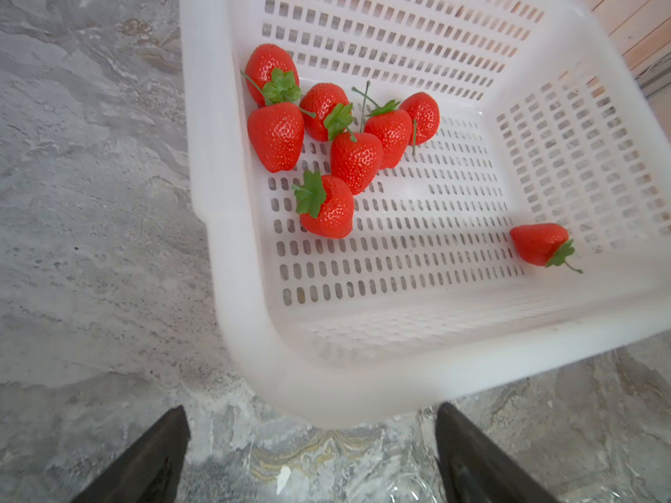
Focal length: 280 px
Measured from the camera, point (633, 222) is 239 millimetres away.
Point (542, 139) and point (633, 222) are 94 millimetres apart.
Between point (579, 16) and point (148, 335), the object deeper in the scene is point (579, 16).
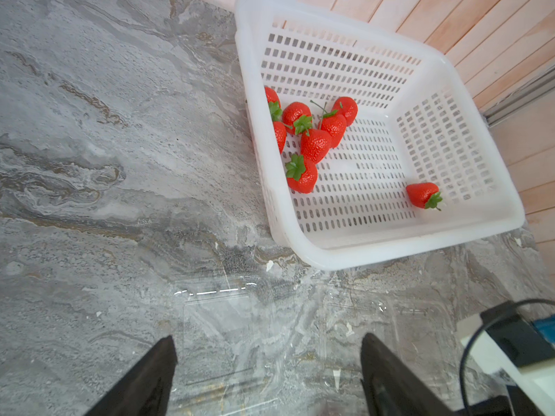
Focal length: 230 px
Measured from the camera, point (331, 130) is 319 millimetres away.
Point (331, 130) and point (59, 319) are 334 millimetres apart.
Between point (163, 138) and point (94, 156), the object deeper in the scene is point (163, 138).
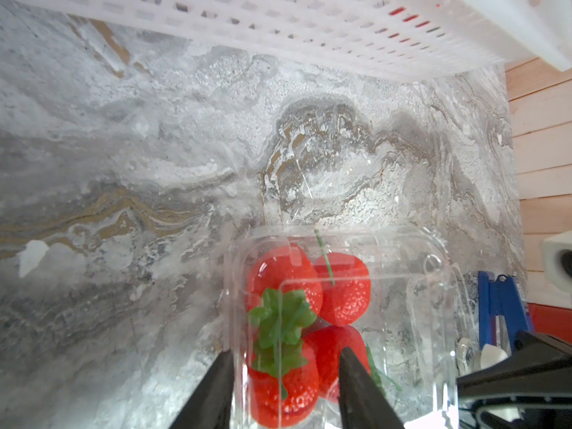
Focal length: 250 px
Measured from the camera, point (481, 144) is 353 millimetres away.
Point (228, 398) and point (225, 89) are 135 millimetres apart.
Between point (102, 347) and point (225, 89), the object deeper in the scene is point (225, 89).
